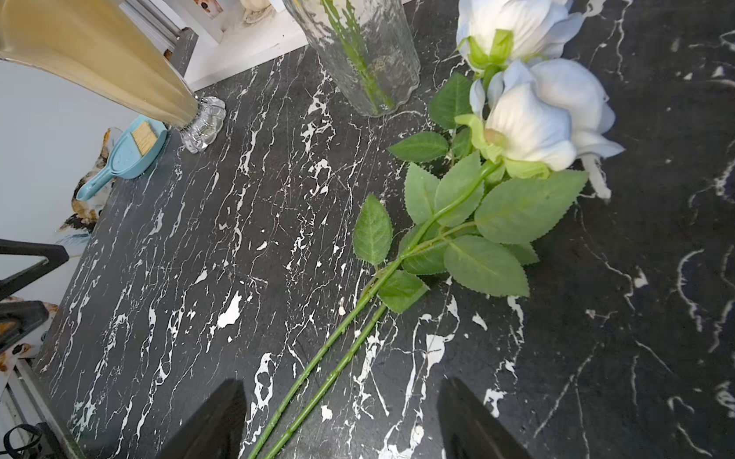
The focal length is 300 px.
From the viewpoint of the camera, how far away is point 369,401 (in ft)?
0.730

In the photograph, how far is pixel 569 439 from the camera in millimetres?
173

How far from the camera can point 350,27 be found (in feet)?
0.723

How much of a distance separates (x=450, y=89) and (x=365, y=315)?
20.1cm

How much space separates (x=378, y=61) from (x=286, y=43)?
0.752 ft

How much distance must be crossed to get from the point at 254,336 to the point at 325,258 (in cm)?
10.3

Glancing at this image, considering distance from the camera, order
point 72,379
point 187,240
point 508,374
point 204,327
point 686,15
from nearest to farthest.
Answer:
point 508,374 < point 686,15 < point 204,327 < point 187,240 < point 72,379

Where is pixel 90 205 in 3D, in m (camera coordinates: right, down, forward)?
(-0.604, -0.049, 0.589)

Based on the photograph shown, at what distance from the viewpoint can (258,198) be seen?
0.348 metres

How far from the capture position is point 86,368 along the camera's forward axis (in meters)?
0.404

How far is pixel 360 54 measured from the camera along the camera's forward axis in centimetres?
24.0

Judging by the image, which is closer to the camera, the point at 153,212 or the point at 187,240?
the point at 187,240

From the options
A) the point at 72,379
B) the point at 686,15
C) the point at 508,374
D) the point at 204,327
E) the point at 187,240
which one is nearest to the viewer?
the point at 508,374

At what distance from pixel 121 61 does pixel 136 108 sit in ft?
0.206

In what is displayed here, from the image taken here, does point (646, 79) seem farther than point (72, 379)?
No

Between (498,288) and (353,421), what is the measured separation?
0.140 m

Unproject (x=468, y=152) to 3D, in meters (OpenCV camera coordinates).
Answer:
(0.074, -0.053, 0.225)

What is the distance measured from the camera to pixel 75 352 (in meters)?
0.430

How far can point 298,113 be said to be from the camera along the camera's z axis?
363 millimetres

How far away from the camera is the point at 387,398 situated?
0.218 m

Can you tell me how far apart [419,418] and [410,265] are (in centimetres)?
9.6

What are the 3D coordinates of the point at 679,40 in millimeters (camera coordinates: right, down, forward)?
(202, -115, 210)
